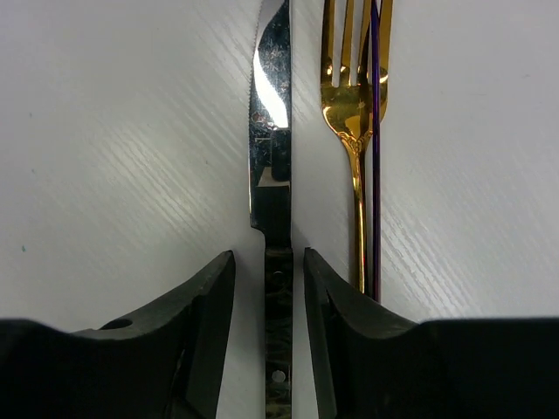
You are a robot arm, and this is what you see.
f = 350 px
Input: Is distance camera to the thin purple strip at pixel (374, 130) smaller than 70 mm? (yes/no)
Output: No.
Input: I'd like the distance from the camera to the gold fork at pixel (354, 130). No need to be exact.
Output: About 135 mm from the camera.
Input: Tell me the distance between the camera and the spot at (17, 213). No need to be exact.
Output: Estimated at 147 mm.
Input: How far does the camera sit from the spot at (518, 388)? No need to be exact.
Output: Estimated at 30 mm.
Input: Say how far the gold fork at pixel (354, 130) is from the thin purple strip at pixel (374, 130). No need to be exact.
Output: Close to 8 mm.
